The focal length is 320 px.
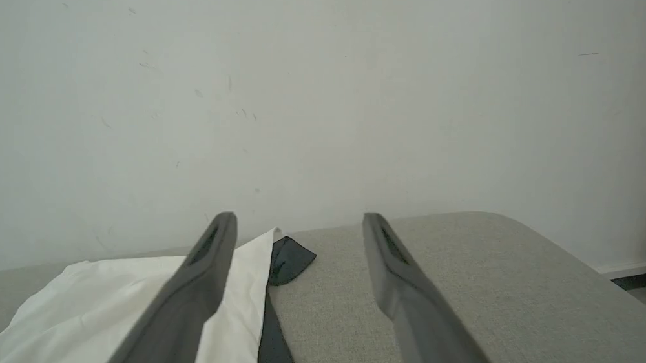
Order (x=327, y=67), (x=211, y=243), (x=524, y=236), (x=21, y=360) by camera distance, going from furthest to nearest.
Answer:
(x=327, y=67)
(x=524, y=236)
(x=21, y=360)
(x=211, y=243)

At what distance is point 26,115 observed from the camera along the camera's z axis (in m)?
0.569

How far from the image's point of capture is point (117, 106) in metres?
0.570

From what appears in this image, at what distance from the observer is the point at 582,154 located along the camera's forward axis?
0.650 meters

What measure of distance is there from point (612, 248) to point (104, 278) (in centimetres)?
101.1

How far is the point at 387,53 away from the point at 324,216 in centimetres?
32.8

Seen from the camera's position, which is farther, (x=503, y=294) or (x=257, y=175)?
(x=257, y=175)

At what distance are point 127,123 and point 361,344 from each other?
0.563 meters

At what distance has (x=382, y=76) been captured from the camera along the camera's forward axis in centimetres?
56.4

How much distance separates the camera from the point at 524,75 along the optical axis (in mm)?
580

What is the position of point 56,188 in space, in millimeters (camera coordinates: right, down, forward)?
(-562, 15, 624)

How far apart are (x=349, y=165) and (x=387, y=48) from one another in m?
0.216

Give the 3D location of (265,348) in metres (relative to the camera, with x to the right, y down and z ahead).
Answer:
(-0.053, 0.155, 0.291)

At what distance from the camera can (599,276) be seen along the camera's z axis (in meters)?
0.364

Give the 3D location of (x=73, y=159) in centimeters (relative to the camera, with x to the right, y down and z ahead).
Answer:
(-50.4, -4.5, 60.3)

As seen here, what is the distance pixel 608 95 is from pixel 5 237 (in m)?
1.300

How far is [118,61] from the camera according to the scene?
542 millimetres

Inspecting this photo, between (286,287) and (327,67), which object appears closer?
(286,287)

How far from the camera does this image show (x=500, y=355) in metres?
0.279

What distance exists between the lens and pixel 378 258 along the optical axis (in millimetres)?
89

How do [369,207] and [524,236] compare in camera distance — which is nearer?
[524,236]

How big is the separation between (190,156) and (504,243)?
1.790 feet

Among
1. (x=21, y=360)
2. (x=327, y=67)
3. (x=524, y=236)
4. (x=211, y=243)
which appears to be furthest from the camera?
(x=327, y=67)
